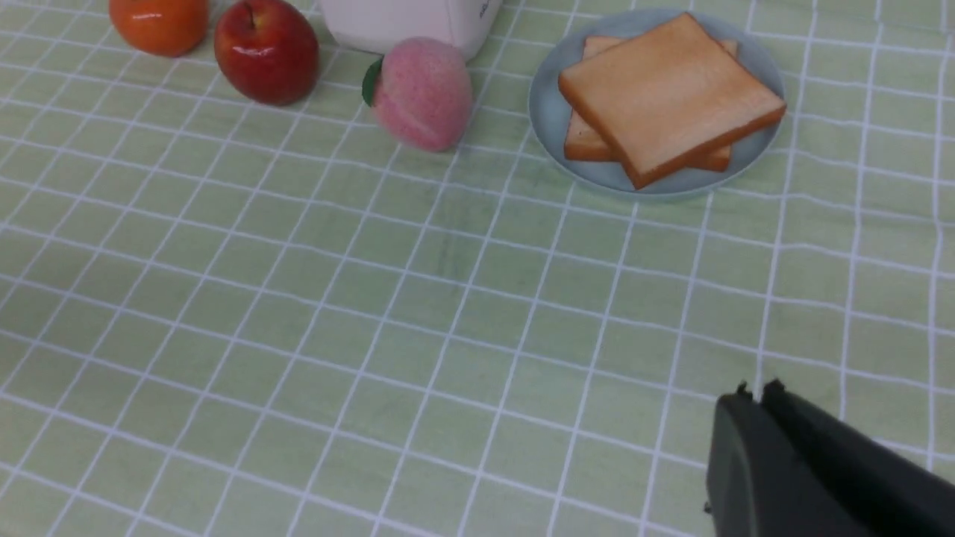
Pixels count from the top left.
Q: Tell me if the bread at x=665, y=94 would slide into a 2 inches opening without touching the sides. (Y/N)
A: N.
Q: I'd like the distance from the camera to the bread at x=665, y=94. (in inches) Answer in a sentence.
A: Looking through the camera, the bread at x=665, y=94 is about 19 inches away.
